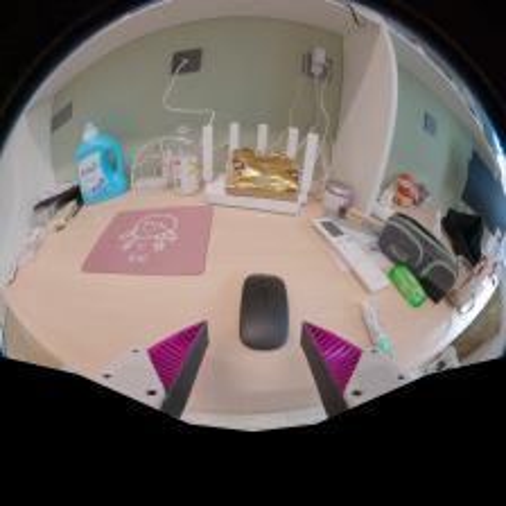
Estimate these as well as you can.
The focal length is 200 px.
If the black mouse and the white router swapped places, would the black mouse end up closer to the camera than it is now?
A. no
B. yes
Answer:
A
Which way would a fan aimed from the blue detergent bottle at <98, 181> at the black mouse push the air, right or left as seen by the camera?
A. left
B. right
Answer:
B
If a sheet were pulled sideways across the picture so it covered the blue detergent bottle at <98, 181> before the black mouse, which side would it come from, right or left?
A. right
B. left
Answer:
B
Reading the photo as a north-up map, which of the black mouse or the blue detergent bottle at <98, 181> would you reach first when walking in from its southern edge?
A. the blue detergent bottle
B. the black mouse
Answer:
B
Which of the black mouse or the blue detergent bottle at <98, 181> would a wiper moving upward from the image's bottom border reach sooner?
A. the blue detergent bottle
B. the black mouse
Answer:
B
